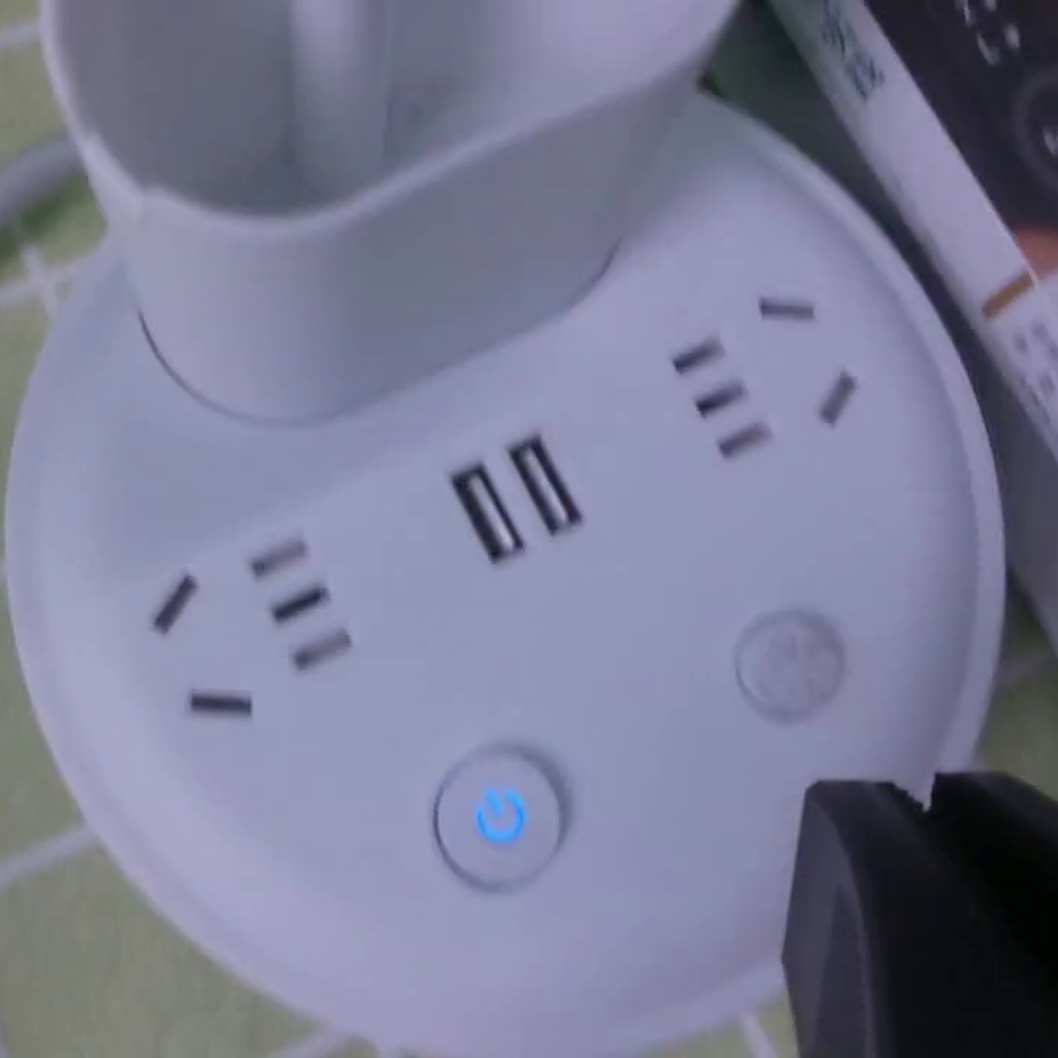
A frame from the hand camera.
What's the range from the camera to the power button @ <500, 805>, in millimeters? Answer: Close to 160 mm.
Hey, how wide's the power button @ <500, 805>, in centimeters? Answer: Probably around 1.5 cm.
